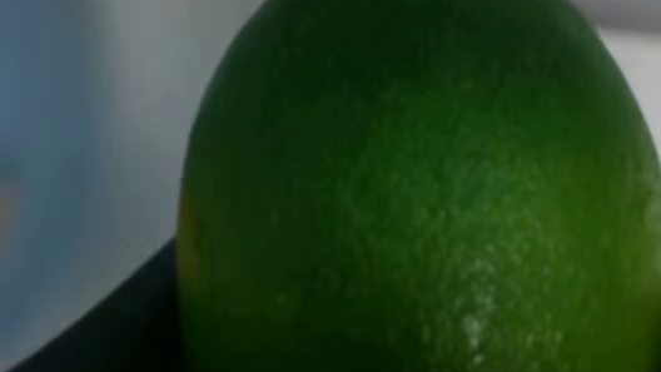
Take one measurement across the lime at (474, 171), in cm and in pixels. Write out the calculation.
True size ≈ 5.7 cm
Endpoints: (184, 171), (660, 171)
Size in the image = 660 − 184 = 476 px
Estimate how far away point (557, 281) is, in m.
0.075
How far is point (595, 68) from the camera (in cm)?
9.0
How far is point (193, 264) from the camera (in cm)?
8.4
